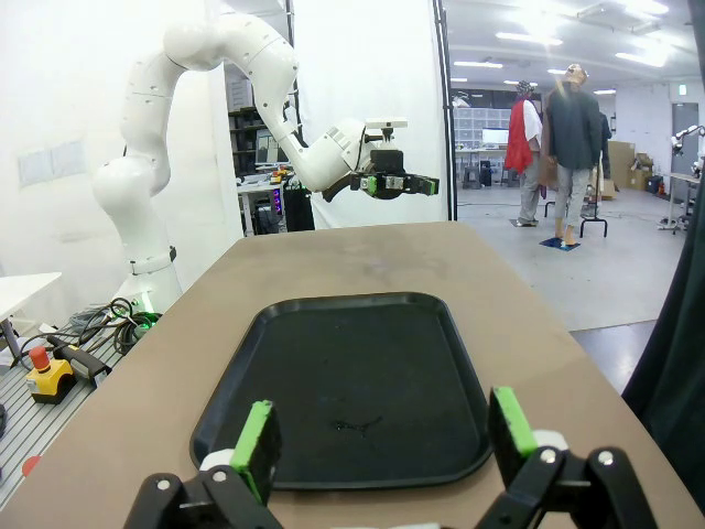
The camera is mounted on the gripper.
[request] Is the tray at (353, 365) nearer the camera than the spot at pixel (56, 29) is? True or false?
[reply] True
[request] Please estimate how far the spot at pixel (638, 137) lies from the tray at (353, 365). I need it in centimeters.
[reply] 751.9 centimeters
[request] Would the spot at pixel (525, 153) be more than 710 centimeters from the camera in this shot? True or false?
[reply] False
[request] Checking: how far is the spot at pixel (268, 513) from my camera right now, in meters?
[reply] 0.075 meters
